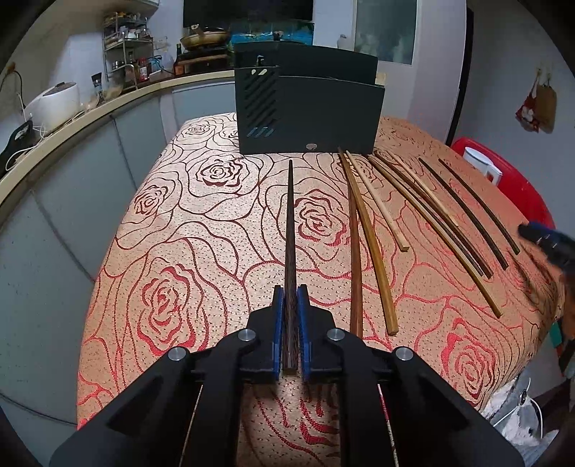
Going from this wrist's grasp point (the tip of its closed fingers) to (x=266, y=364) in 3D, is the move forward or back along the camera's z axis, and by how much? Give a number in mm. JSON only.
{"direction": "back", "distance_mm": 69}

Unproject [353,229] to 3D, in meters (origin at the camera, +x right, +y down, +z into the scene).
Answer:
(0.058, -0.008, 0.187)

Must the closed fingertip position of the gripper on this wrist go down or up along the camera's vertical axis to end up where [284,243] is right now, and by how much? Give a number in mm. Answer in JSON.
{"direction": "up", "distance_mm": 31}

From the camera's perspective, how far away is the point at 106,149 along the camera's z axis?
503 mm

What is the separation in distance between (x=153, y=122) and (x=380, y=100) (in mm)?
1038

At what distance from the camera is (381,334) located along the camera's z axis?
12.4 centimetres

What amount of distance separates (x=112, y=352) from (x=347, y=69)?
419 mm

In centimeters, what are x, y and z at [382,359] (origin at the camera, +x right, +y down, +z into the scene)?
(3.3, 4.2, 6.3)

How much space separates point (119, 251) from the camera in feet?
0.536

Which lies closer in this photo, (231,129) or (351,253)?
(351,253)

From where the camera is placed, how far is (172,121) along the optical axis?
95.0cm

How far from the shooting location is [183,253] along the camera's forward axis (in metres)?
0.166

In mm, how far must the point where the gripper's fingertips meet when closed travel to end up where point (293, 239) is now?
51

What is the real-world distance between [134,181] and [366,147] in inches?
33.46

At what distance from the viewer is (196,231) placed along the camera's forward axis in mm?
185

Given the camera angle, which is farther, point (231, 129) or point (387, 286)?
point (231, 129)

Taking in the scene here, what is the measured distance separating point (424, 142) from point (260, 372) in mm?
562

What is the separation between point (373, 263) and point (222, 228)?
12.9cm

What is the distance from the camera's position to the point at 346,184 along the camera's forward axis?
0.247 m

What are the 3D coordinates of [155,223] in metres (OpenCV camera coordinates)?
(-0.130, -0.015, 0.192)

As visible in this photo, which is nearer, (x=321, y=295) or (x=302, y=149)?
(x=321, y=295)

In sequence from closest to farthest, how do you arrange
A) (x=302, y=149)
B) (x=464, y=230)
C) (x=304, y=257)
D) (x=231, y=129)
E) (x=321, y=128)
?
(x=304, y=257)
(x=464, y=230)
(x=321, y=128)
(x=302, y=149)
(x=231, y=129)

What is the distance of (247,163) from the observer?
276 millimetres

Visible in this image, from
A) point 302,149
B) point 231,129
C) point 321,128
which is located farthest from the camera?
point 231,129

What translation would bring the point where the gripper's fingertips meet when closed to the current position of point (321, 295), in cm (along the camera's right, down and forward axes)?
(2.4, 0.4, 1.5)

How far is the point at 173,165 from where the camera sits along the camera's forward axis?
280 millimetres

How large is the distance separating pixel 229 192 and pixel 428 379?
0.751ft
